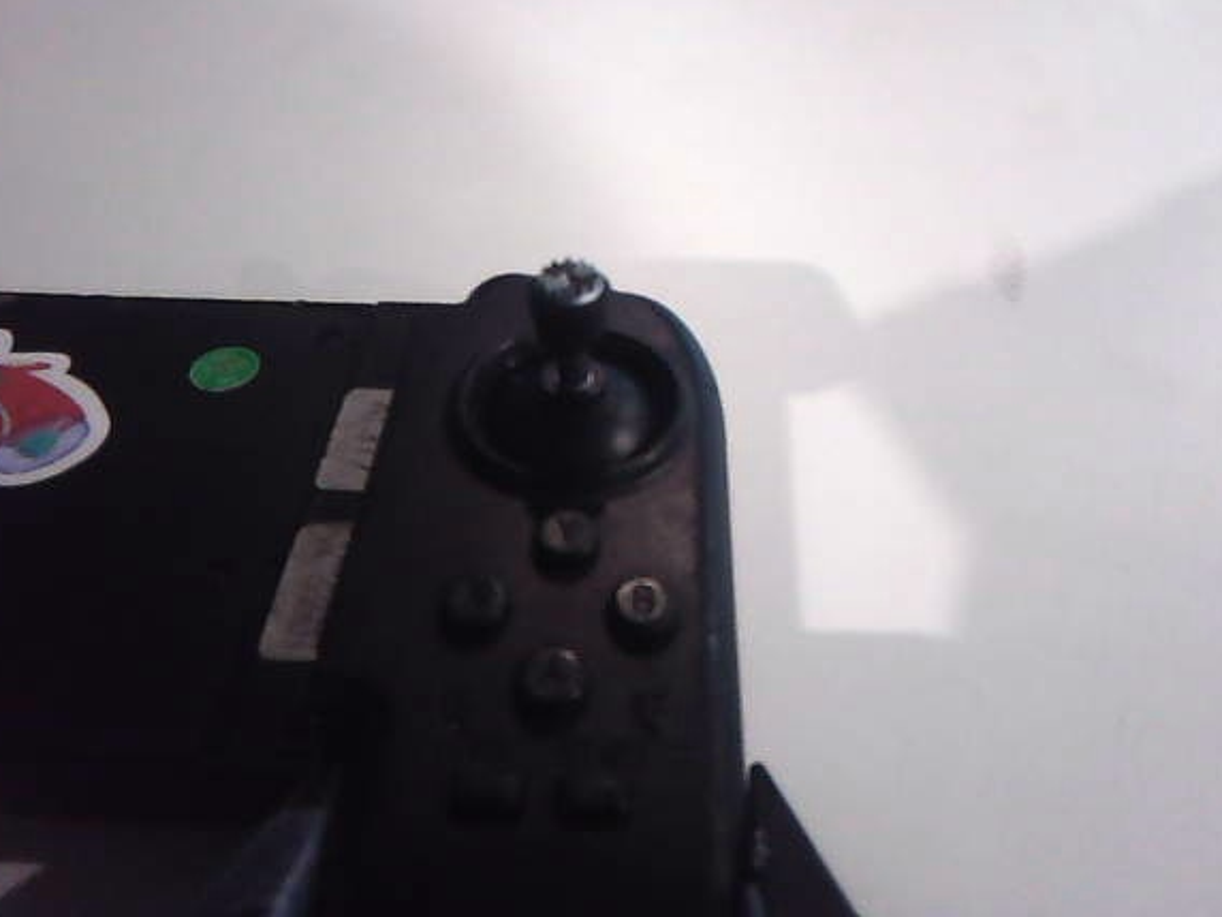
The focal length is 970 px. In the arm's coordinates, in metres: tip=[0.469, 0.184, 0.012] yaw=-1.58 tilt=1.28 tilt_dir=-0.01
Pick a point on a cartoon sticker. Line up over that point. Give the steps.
Cartoon sticker: at (16, 420)
Where the gripper would land: (539, 779)
Error right in the picture ~ -0.080 m
Error up in the picture ~ 0.054 m
Picture right, in the arm's axes = (cos(yaw), sin(yaw)) = (cos(-1.58), sin(-1.58)) = (-0.009, -1.000)
Picture up, in the arm's axes = (-sin(yaw), cos(yaw)) = (1.000, -0.009)
Move = error right * picture right + error up * picture up = -0.080 * (-0.009, -1.000) + 0.054 * (1.000, -0.009) = (0.055, 0.080) m
Goal = tip + move = (0.469, 0.184) + (0.055, 0.080) = (0.524, 0.264) m
Length of the move = sqrt(0.055**2 + 0.080**2) = 0.097 m
Lined up before the move (within 0.02 m)? 0.097 >= 0.02, so no
